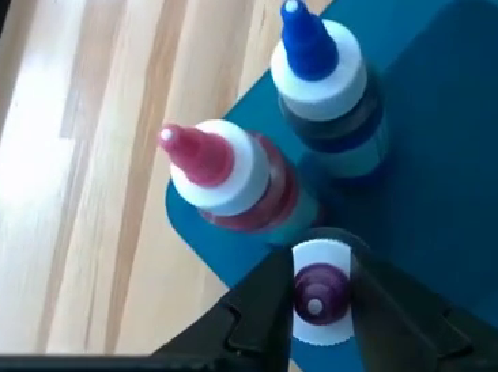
Prompt: How far is the blue-topped bottle beyond where the jaws currently end, along the gripper axis in centimeters? Return JSON.
Response: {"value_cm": 3.0}

Prompt: am I lined up on the blue-topped bottle to within 2 centimetres
Return JSON.
Response: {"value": false}

